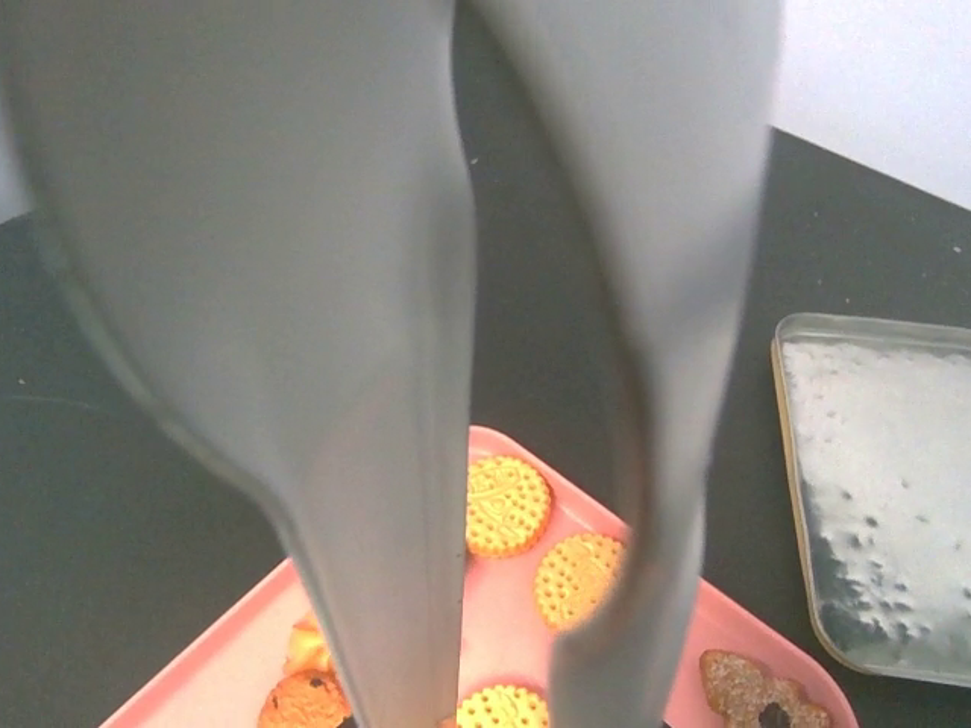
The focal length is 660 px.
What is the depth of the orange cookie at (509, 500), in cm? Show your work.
Actual size ≈ 4.6 cm
Edge pixels: (509, 457), (509, 555)
Size in pixels = 555 - 457 = 98 px
Depth = focal length × actual size / size in pixels = 660 × 4.6 / 98 = 31.0 cm
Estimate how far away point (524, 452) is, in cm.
31.4
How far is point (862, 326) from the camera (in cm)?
36.3
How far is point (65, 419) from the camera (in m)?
0.352
